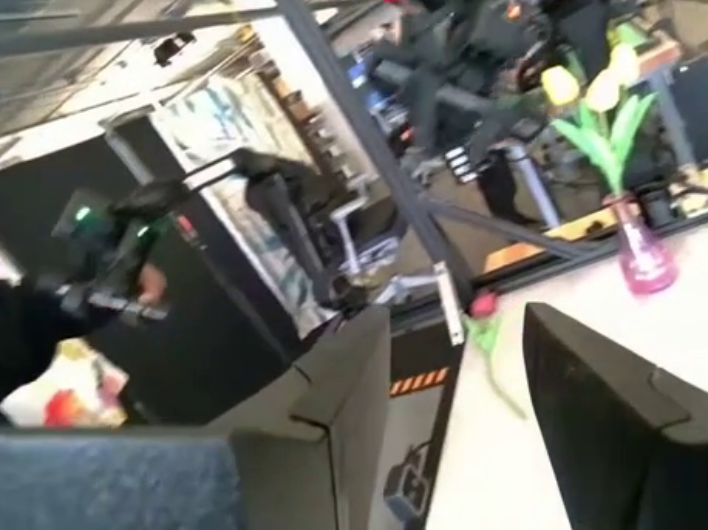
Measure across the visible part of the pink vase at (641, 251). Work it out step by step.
Physical span ≈ 14.5 cm
Edge pixels: (618, 198), (658, 290)
Span in pixels = √((658 - 618)² + (290 - 198)²) = 100 px
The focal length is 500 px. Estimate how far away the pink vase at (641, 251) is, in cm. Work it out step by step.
Distance from the camera = focal length · physical span / span in pixels = 500 · 14.5 / 100 = 72.5 cm
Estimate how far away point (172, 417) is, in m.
2.30
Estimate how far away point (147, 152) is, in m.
2.79
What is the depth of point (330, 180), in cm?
312.2
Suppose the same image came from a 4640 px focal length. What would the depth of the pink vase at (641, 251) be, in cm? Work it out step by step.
Distance from the camera = focal length · physical span / span in pixels = 4640 · 14.5 / 100 = 672.8 cm
